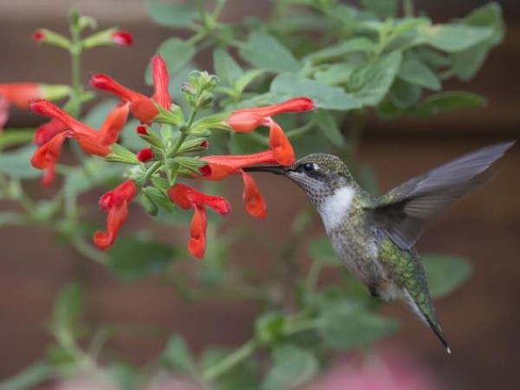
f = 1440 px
Operator: Need the green leaf located at column 313, row 92's length.
A: 2.9 cm
B: 5.1 cm
Robot: A
Operator: Next: overall length of the red flower petal located at column 266, row 112.
A: 1.6 cm
B: 2.6 cm
Robot: B
Operator: dist the green leaf located at column 313, row 92 to the red flower petal located at column 266, row 112?
A: 3.1 cm
B: 5.7 cm
C: 1.7 cm
Robot: A
Operator: i need the depth for the green leaf located at column 313, row 92
A: 94.5 cm
B: 195.3 cm
C: 45.7 cm
Robot: C
